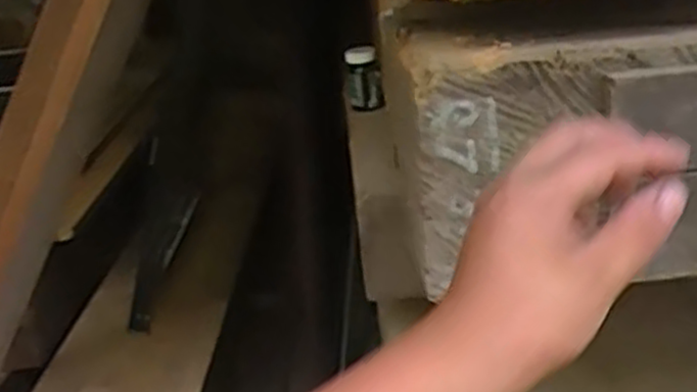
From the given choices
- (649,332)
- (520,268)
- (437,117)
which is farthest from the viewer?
(649,332)

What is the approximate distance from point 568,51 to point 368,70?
671mm

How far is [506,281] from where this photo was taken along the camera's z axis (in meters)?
0.331

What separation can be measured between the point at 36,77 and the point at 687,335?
868 millimetres

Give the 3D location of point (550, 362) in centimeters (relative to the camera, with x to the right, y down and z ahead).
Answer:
(8.7, 7.2, 33.6)

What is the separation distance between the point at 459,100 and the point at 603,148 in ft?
0.818

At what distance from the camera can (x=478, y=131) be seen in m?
0.607

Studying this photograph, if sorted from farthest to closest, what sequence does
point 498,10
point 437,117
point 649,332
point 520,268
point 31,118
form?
point 31,118
point 649,332
point 498,10
point 437,117
point 520,268

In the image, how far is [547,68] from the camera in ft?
1.935

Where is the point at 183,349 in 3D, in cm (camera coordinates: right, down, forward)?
(-39.3, 36.7, 187.1)

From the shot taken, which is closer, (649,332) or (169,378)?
(649,332)

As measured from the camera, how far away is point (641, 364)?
3.065 ft

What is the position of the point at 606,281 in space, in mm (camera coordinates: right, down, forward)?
(109, 36, 329)

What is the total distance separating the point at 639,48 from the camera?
1.950 ft

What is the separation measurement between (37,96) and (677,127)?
0.795 meters

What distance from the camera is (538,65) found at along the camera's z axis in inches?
23.14

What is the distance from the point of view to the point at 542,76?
592 millimetres

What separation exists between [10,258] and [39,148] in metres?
0.207

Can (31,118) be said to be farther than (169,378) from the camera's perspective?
No

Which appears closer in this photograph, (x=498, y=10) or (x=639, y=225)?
(x=639, y=225)

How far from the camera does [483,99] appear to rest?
0.598 meters

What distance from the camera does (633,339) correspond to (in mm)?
932

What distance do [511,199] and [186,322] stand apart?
167.7cm
